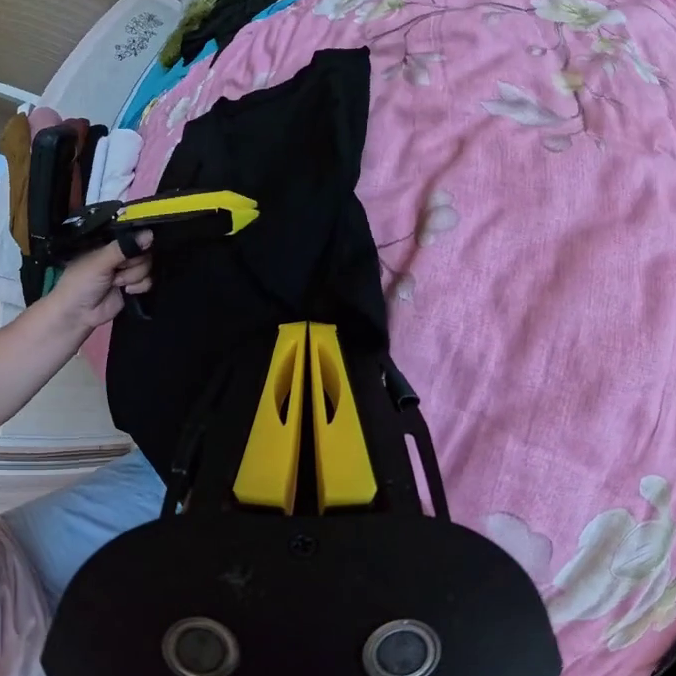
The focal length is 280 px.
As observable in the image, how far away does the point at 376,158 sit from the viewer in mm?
160

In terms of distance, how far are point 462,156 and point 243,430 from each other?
17.1 centimetres

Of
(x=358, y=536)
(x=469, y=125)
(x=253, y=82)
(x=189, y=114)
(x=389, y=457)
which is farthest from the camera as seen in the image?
(x=189, y=114)

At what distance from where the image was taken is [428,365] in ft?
0.429

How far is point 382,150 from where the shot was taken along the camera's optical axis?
158 mm

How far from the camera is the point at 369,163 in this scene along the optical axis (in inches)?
6.41

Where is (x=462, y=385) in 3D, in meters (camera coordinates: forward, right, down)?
(0.124, 0.058, 0.022)

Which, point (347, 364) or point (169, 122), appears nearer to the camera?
point (347, 364)

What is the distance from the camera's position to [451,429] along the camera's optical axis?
12.4cm

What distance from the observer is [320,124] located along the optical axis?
178mm

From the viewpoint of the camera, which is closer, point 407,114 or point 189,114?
point 407,114

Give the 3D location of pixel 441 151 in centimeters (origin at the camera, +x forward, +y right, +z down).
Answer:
(13.8, 6.4, -10.7)

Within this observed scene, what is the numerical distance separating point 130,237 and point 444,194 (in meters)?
0.198

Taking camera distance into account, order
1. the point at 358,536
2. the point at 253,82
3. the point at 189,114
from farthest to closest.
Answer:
the point at 189,114 → the point at 253,82 → the point at 358,536

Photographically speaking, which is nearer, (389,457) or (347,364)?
(389,457)

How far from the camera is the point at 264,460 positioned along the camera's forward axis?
0.065 m

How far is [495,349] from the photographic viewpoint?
11.8cm

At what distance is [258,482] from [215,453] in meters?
0.014

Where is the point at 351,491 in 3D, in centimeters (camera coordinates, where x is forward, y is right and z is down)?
(6.1, 0.4, 3.6)

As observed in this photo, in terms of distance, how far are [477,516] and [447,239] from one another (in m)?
0.135

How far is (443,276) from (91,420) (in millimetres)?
1818

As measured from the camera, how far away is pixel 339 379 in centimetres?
8.9

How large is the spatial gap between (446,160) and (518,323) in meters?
0.098
